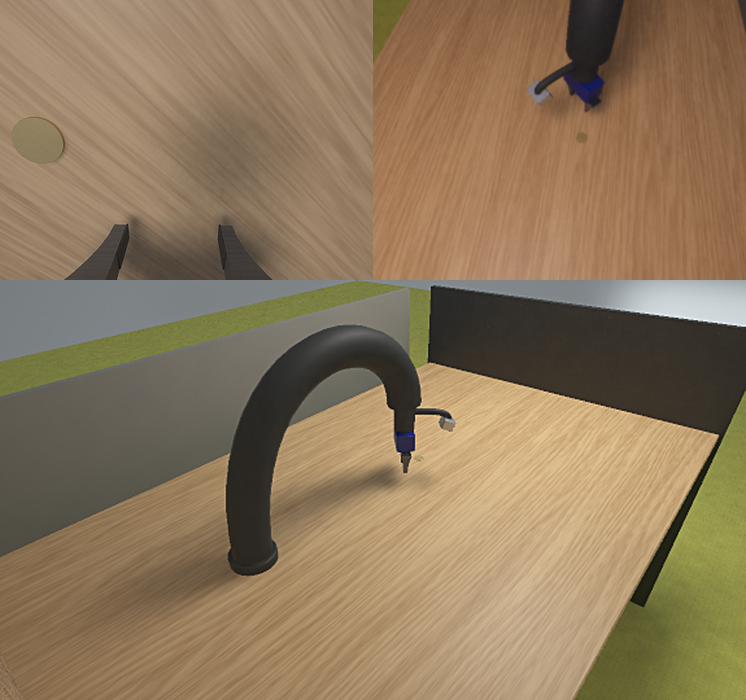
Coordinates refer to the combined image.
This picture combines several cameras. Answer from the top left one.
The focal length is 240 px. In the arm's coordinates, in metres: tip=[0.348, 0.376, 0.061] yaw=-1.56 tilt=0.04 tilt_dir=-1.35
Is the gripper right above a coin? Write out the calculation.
Coin: pixel (38, 140)
Going straight down, the gripper lands at: (173, 210)
Gap right in the picture ≈ -0.066 m
Gap up in the picture ≈ 0.044 m
Picture right, in the arm's axes = (cos(yaw), sin(yaw)) = (cos(-1.56), sin(-1.56)) = (0.011, -1.000)
Picture up, in the arm's axes = (-sin(yaw), cos(yaw)) = (1.000, 0.011)
Move = gap right × picture right + gap up × picture up = -0.066 × (0.011, -1.000) + 0.044 × (1.000, 0.011) = (0.043, 0.066) m
Goal = tip + move = (0.348, 0.376) + (0.043, 0.066) = (0.391, 0.442) m
Length of the move = √(0.043² + 0.066²) = 0.079 m
Lined up (within 0.02 m)? 0.079 ≥ 0.02, so no
